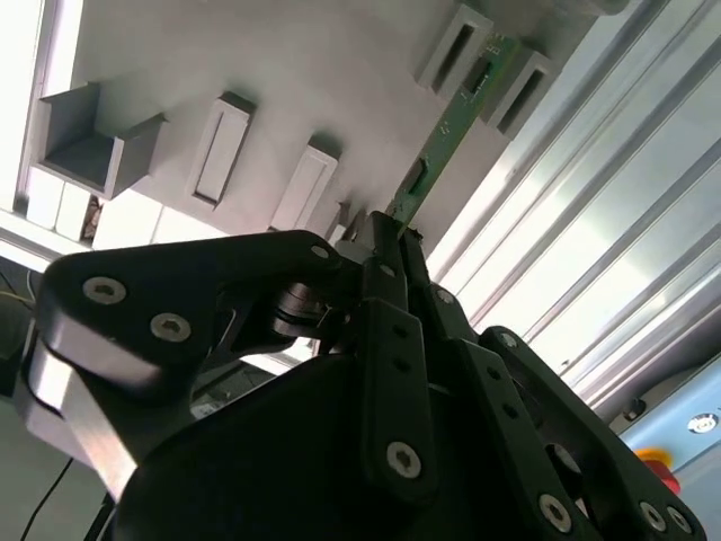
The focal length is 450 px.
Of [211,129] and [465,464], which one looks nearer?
[465,464]

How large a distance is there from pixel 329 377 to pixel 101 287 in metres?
0.041

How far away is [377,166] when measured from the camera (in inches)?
9.15

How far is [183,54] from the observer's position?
0.685ft

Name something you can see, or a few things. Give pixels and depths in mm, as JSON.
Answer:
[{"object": "grey fixture plate", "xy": [326, 58], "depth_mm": 206}]

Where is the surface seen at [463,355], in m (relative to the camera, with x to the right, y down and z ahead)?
(0.023, 0.019, 0.096)

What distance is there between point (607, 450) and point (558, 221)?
0.184 metres

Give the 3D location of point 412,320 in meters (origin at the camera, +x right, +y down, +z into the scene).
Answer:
(0.012, 0.011, 0.098)

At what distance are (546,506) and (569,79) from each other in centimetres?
20.9

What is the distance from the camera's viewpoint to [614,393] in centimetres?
31.9

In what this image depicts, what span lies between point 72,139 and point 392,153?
0.158 m

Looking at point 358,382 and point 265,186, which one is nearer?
point 358,382

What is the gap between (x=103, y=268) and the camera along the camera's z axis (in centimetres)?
7.5

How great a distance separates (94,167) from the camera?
0.214 metres

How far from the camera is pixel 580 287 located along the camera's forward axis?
0.901ft

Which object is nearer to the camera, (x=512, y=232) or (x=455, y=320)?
(x=455, y=320)

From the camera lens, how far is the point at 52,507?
1358mm

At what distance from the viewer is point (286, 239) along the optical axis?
11.0 cm
